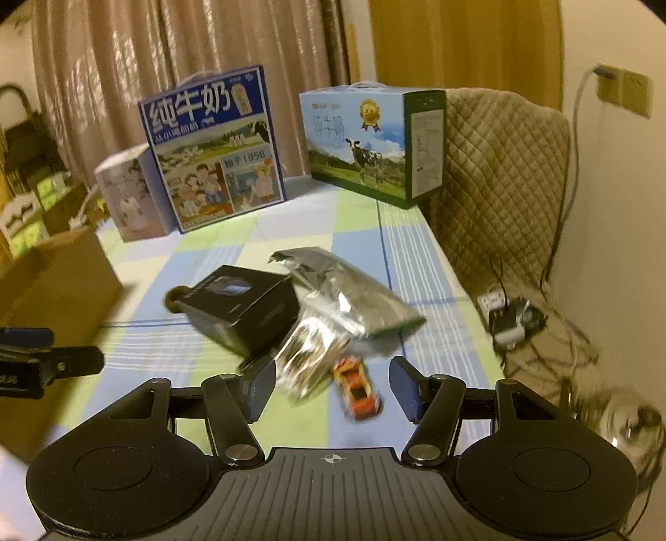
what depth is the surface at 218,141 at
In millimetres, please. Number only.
483
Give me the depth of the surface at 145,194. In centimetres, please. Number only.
51
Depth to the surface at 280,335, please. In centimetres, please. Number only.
30
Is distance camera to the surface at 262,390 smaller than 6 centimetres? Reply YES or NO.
NO
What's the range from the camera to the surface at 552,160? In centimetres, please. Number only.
59
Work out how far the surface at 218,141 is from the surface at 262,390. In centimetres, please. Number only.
51
